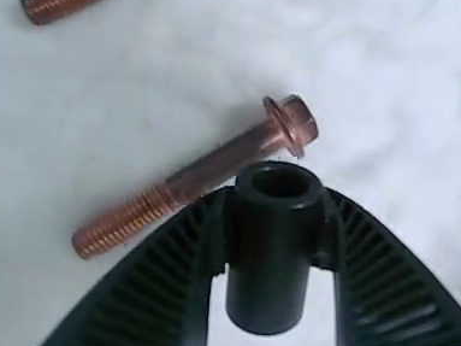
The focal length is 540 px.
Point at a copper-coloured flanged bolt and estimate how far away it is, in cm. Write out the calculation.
Position in the image: (288, 128)
Edge pixels: (97, 218), (311, 113)
Span in the image = √((311 - 97)² + (218 - 113)²) = 238 px
Actual span ≈ 6.5 cm
Depth = focal length · actual span / span in the image = 540 · 6.5 / 238 = 14.7 cm
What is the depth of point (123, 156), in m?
0.156
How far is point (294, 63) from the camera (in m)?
0.170
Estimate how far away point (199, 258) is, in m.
0.104
